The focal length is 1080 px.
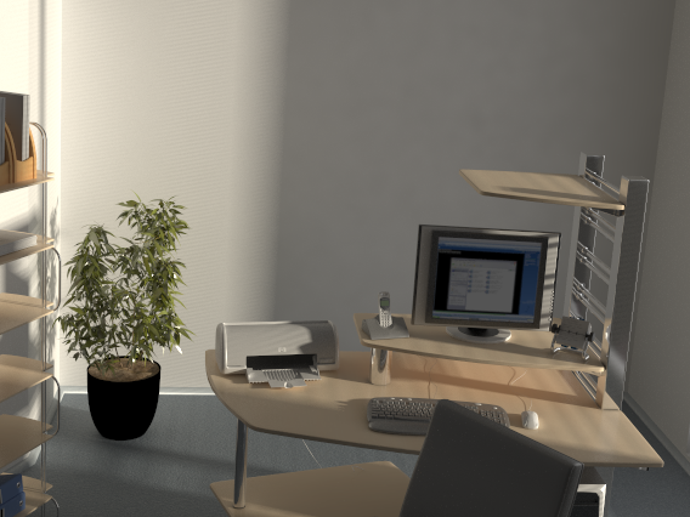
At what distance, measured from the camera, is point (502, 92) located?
5.36 meters

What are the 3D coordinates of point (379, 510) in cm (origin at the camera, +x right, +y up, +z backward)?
(13, -91, -396)

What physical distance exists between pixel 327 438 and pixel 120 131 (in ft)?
7.79

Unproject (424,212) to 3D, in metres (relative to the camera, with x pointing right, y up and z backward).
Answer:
(0.41, 0.23, -5.49)

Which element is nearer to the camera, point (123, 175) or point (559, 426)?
point (559, 426)

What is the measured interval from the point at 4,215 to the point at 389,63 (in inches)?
77.6

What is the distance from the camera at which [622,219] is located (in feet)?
11.9

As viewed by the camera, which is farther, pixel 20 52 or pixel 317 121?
pixel 317 121

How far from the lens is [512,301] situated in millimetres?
3921

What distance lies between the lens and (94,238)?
183 inches

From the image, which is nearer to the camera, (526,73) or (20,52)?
(20,52)

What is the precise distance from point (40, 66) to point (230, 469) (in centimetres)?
192

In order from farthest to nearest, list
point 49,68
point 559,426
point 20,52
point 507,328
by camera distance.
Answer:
point 49,68 > point 20,52 > point 507,328 > point 559,426

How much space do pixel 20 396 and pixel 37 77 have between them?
4.40 feet

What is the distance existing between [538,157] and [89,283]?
90.5 inches

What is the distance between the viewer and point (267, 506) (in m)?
3.95

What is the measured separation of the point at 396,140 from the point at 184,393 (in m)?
1.69

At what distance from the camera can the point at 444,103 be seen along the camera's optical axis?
5347mm

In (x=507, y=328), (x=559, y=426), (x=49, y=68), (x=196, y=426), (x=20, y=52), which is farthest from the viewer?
(x=196, y=426)

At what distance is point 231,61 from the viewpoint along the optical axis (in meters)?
5.20

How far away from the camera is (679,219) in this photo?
17.1 ft

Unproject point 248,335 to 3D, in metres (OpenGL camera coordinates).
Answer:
(-0.35, -0.28, -3.94)

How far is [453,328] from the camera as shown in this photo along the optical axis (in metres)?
4.04
